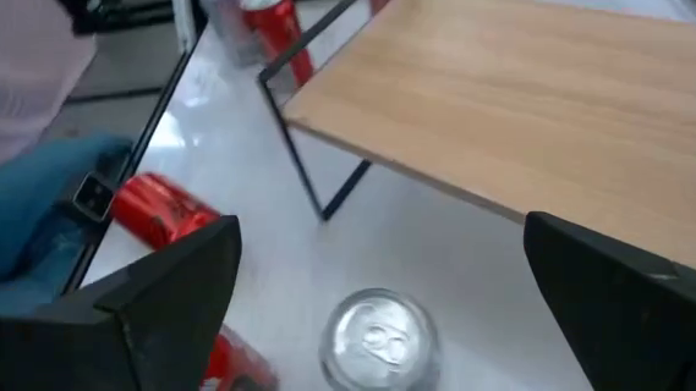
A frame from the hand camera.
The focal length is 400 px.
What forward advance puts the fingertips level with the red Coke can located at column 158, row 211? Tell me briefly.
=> Still 22.6 cm.
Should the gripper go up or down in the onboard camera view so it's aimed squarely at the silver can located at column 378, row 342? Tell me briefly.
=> Down from the camera's view.
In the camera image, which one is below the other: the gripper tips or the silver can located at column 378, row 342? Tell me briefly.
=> In the camera image, the silver can located at column 378, row 342 is below the gripper tips.
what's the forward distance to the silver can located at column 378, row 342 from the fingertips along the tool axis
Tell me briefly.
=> Still 6.2 cm.
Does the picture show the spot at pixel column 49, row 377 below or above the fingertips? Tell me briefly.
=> In the picture, the spot at pixel column 49, row 377 is below the fingertips.
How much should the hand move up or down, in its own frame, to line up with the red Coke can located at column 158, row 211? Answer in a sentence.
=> The gripper should go 10.4 cm down.
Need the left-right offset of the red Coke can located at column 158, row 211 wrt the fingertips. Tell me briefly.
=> Should be 18.2 cm left.
